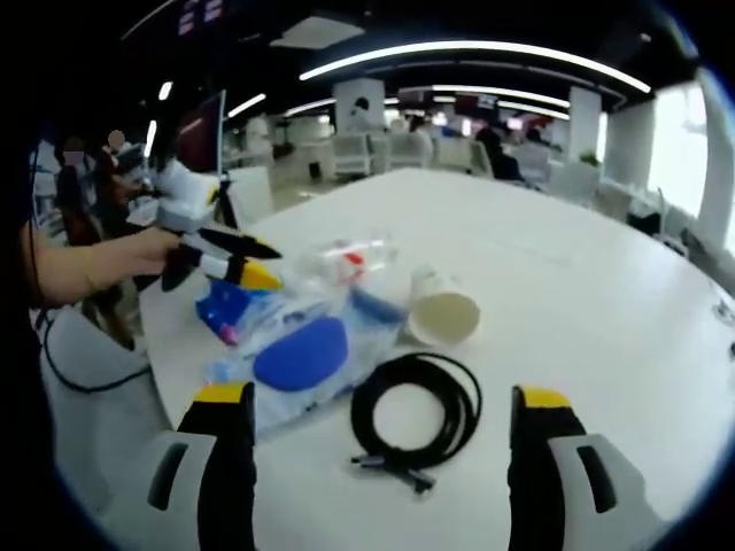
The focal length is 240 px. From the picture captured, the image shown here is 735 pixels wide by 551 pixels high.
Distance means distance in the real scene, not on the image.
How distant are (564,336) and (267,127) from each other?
5.838 metres

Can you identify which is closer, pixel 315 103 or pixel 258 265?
pixel 258 265

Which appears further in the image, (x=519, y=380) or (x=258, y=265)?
(x=258, y=265)

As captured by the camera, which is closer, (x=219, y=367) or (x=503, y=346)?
(x=219, y=367)

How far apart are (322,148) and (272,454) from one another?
15.840 ft

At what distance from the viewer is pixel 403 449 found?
154 mm

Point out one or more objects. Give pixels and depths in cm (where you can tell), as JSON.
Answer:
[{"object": "coiled black cable", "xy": [414, 420]}, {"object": "bottle", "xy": [343, 262]}, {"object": "blue packet", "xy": [225, 310], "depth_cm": 28.5}, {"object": "tipped paper cup", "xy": [441, 310], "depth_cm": 22.5}]

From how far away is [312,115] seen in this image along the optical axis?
4.325 metres

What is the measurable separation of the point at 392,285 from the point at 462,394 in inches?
7.22

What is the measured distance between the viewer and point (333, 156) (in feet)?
9.099

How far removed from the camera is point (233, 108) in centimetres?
350.9

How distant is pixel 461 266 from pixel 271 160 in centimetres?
549.4

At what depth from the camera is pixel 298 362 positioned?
221 mm

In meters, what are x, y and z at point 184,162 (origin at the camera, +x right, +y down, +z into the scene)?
(-0.620, -0.375, 0.521)

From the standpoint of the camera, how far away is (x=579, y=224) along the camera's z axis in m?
0.538

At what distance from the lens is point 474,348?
0.790 ft

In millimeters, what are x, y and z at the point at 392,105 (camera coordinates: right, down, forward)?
(279, -3736, 4233)

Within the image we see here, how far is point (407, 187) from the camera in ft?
2.515
